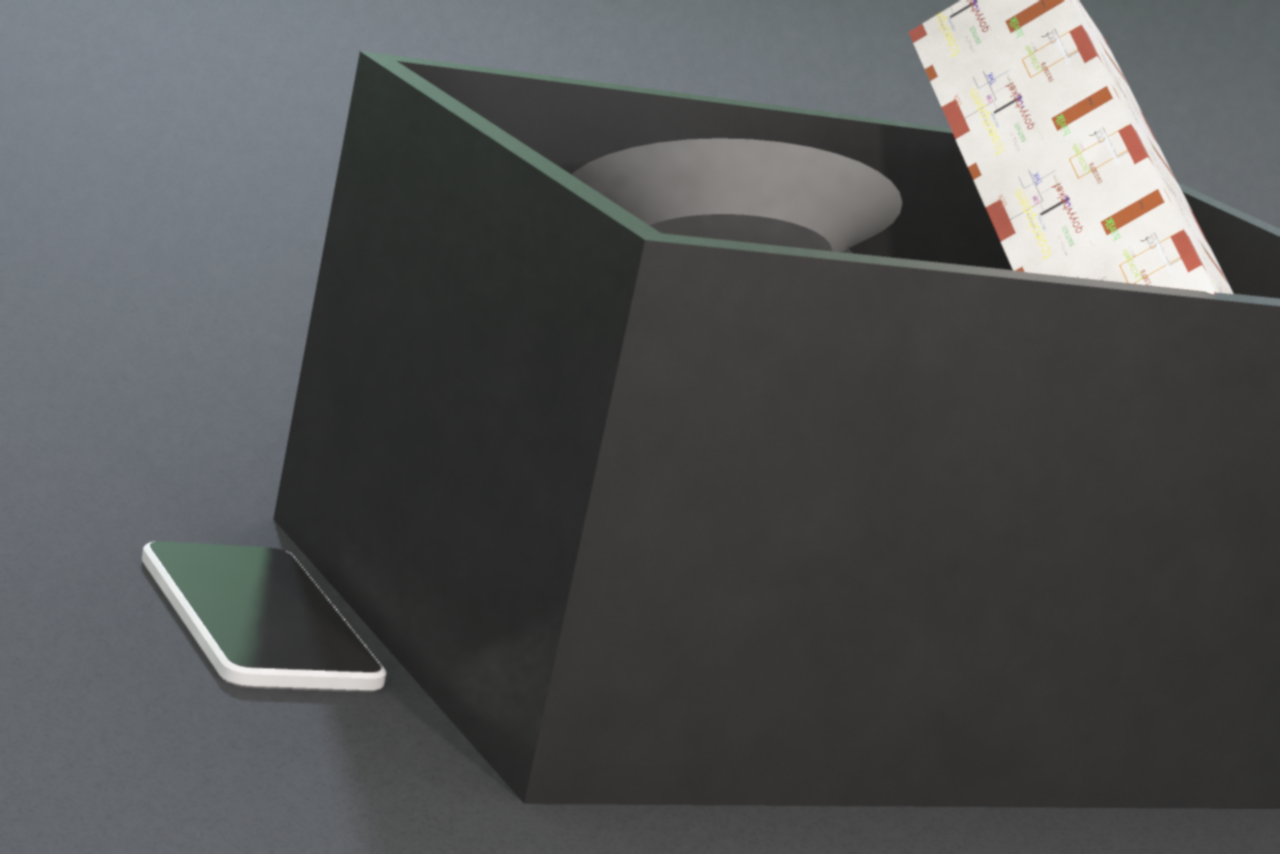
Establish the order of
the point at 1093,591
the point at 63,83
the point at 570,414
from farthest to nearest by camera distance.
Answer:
the point at 63,83, the point at 1093,591, the point at 570,414

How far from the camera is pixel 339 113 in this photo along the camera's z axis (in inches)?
92.36

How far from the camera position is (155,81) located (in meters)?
2.315

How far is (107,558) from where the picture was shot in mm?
1283

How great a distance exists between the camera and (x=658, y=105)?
1.376m

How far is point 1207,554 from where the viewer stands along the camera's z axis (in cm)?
122.4

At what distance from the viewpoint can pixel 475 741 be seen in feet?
3.825

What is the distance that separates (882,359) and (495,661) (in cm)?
18.8

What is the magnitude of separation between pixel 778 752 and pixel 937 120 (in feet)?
6.089

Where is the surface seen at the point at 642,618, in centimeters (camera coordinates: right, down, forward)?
(0.1, 7.1, 111.8)

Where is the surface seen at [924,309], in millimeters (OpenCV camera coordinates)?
(106, -44, 1125)

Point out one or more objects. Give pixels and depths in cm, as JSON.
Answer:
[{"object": "phone", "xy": [262, 618], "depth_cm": 122.9}]

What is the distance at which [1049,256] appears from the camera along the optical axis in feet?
4.077

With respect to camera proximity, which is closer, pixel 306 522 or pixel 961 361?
pixel 961 361

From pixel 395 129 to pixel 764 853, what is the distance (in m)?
0.357

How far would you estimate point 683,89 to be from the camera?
281.1 centimetres

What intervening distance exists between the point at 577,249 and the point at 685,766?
7.98 inches
